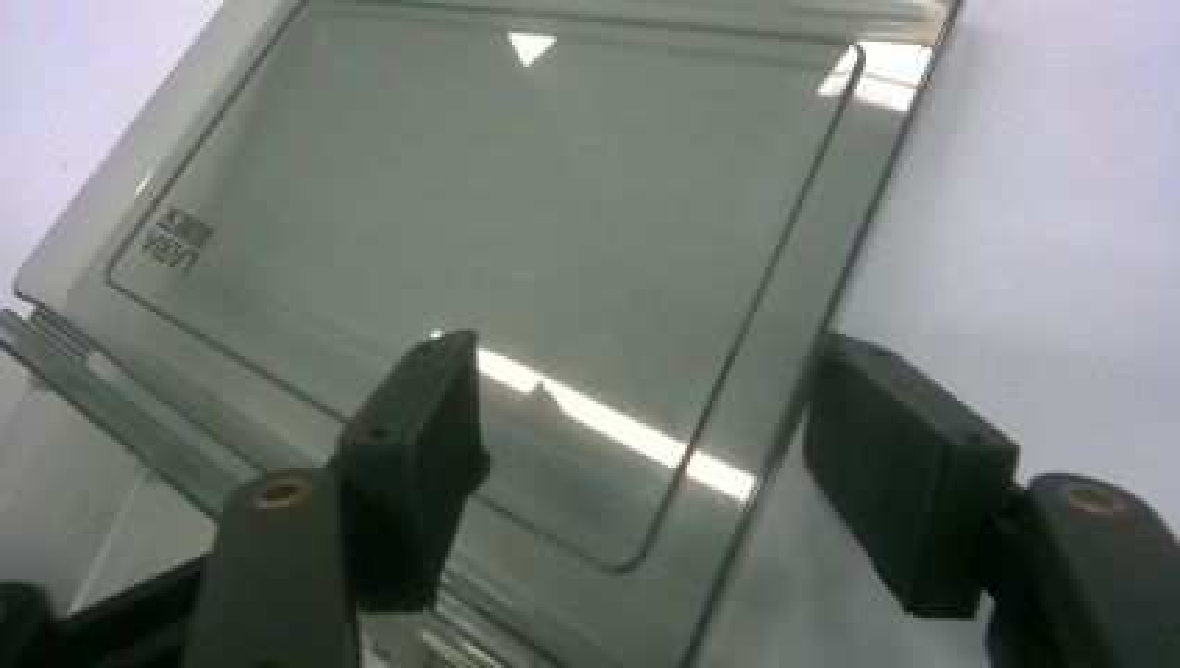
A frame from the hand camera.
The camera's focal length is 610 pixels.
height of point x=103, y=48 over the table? 0.0 cm
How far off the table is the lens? 11.6 cm
